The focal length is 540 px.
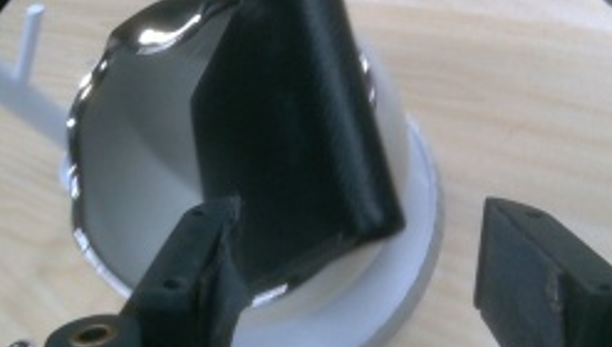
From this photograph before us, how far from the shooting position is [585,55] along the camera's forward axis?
260mm

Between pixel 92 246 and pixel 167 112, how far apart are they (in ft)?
0.207

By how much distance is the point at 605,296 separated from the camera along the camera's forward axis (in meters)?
0.068

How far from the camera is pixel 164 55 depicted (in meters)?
0.203

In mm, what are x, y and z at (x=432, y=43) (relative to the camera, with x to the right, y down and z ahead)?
(70, -72, 302)

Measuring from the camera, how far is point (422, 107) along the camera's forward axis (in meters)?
0.284

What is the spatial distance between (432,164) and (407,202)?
2.4cm

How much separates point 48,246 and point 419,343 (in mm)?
248

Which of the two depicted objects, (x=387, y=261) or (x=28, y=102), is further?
(x=28, y=102)

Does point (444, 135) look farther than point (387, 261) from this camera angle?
Yes

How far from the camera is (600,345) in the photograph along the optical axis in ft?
0.230

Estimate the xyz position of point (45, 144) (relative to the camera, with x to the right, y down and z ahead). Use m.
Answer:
(-0.194, -0.021, 0.404)

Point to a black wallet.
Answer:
[296, 115]

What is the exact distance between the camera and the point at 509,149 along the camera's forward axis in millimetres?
251

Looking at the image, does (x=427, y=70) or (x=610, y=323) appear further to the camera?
(x=427, y=70)

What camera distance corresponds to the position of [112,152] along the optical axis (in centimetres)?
22.8

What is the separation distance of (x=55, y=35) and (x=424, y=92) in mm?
350

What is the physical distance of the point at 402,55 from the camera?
0.306 m
